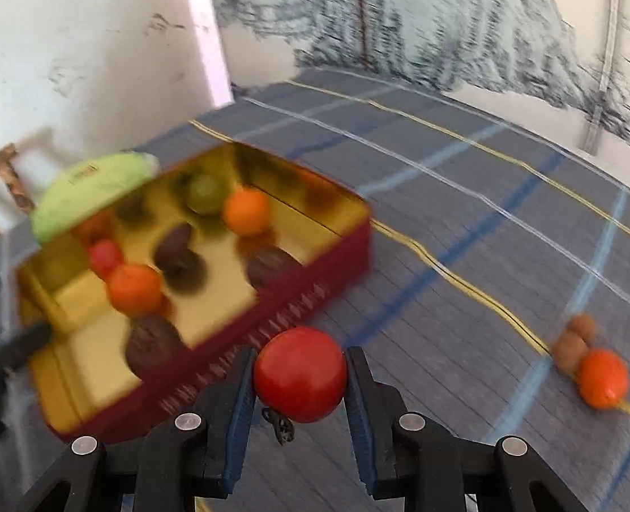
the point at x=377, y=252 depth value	263 mm
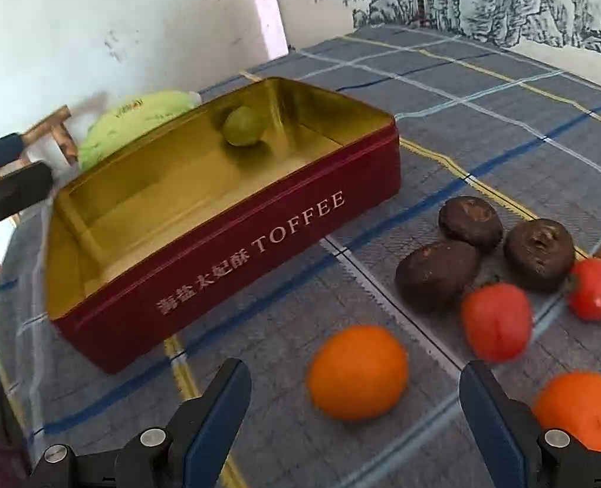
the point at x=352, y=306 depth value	181 mm
